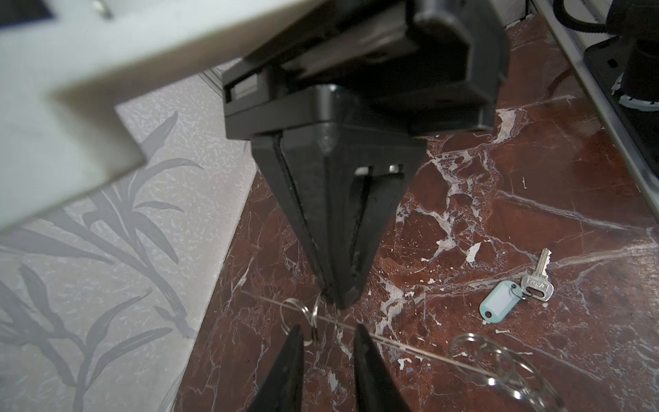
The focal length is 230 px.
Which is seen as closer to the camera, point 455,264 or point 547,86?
point 455,264

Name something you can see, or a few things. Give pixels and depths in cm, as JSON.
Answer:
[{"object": "pale-tagged key", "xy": [513, 292], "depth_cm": 24.8}]

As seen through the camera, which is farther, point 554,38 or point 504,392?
point 554,38

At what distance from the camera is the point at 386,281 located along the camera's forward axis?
1.101ft

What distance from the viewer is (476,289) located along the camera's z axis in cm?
27.0

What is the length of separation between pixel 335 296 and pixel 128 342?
22.75 inches

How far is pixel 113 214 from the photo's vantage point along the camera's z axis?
472 millimetres

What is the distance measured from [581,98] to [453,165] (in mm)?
166

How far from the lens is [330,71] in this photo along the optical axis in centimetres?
7.0

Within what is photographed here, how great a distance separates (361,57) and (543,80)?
0.439 meters

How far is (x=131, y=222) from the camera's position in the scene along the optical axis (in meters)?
0.493

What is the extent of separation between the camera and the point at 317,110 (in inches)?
2.52

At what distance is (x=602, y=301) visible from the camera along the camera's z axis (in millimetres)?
212

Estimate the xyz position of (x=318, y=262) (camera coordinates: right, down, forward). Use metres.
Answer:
(-0.004, 0.023, 0.098)

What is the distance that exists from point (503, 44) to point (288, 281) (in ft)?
1.425

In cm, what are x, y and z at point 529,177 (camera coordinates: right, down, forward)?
(25.5, -3.3, 29.3)

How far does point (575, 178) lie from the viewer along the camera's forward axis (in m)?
0.266

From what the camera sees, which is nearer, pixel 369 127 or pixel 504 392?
pixel 369 127
